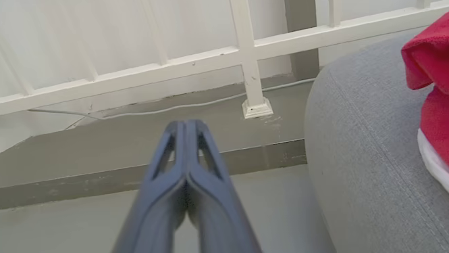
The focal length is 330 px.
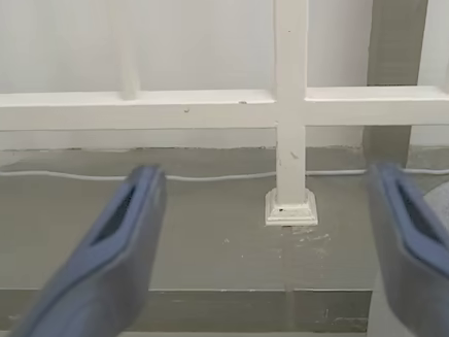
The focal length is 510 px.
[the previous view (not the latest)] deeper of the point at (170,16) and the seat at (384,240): point at (170,16)
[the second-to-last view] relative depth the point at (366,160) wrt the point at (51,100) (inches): -18.2
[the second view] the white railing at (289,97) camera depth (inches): 24.4
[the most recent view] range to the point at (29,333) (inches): 2.9
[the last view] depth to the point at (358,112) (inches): 24.5
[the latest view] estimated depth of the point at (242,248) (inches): 26.5
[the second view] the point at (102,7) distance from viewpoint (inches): 32.8
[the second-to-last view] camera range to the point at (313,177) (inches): 22.6
